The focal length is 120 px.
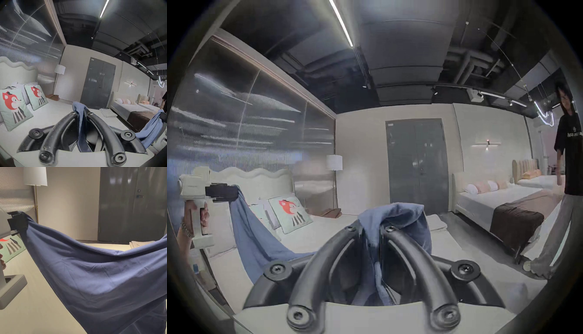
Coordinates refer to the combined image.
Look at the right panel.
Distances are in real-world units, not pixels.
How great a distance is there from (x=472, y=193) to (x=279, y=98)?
3868 millimetres

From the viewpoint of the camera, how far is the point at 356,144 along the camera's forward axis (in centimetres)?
306.5

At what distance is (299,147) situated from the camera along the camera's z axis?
73.94 inches

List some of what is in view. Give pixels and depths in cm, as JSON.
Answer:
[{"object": "ceiling", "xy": [391, 68], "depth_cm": 164.0}]

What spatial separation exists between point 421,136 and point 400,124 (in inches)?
22.90

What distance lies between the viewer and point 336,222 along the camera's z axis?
1.284m

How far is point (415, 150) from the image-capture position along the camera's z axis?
2.792 metres

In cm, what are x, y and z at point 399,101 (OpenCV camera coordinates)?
(60.4, -166.2, 277.1)

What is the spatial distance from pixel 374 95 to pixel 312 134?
197.8 centimetres

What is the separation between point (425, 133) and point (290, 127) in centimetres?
283.2

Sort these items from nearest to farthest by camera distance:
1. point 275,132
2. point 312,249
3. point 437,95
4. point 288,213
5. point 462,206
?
point 312,249 < point 288,213 < point 275,132 < point 462,206 < point 437,95

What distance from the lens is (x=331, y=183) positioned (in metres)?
2.860

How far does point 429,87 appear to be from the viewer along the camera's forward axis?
6.959 ft

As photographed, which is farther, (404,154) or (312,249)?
(404,154)

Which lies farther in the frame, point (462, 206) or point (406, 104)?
point (406, 104)

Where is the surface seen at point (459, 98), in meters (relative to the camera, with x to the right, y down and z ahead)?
(2.380, -1.972, 2.600)

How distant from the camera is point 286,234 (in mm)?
861

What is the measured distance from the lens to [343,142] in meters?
3.135
